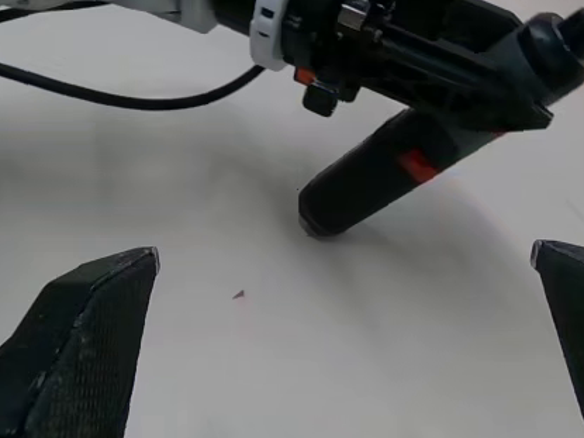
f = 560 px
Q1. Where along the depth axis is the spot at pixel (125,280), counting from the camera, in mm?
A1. Approx. 85 mm

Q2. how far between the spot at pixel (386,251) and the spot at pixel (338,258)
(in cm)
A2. Approx. 2.6 cm

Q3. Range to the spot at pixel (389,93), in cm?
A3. Approx. 21.4 cm

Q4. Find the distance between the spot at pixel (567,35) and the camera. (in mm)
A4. Approx. 194 mm

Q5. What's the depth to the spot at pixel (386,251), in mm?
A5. Approx. 290 mm

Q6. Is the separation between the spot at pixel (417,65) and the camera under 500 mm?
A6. Yes

